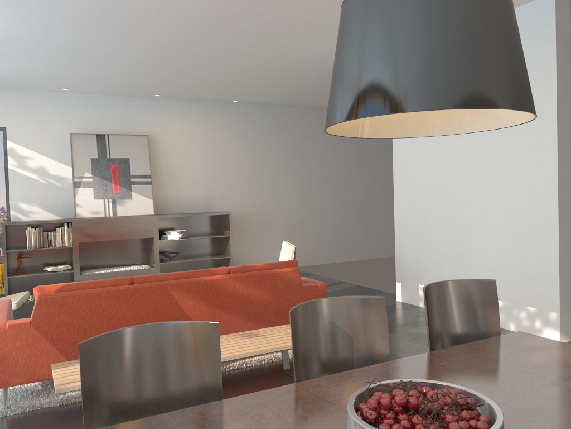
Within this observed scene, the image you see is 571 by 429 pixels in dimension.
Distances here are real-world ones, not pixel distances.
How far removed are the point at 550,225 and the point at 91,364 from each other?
424 centimetres

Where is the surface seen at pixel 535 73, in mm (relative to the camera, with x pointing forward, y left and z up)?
(4597, -2325, 1269)

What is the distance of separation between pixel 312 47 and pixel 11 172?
4935 millimetres

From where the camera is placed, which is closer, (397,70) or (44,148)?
(397,70)

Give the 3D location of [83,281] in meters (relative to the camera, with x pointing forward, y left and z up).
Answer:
(3.54, 1.44, -0.51)

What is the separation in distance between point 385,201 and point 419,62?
9804 mm

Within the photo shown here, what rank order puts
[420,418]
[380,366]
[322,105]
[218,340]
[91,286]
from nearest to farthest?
[420,418] < [218,340] < [380,366] < [91,286] < [322,105]

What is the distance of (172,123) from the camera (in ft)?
28.2

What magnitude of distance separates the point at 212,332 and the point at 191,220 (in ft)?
22.8

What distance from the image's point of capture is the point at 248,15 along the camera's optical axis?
187 inches

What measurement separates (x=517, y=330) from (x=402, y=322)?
1.14 meters

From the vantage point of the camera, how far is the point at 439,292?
2455 millimetres

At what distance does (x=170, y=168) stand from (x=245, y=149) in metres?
1.47

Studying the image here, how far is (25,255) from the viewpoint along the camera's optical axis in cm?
743

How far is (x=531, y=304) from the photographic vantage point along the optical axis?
15.5 ft

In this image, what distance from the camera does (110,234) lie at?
24.6ft

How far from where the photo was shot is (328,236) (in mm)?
10096

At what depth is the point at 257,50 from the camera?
5.88 meters

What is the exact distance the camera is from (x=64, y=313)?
340 cm

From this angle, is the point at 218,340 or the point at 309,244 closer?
the point at 218,340

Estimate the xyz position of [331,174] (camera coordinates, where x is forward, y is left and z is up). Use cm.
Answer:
(1012, -94, 74)

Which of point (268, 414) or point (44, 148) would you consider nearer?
point (268, 414)

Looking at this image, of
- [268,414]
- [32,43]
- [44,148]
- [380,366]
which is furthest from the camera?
[44,148]
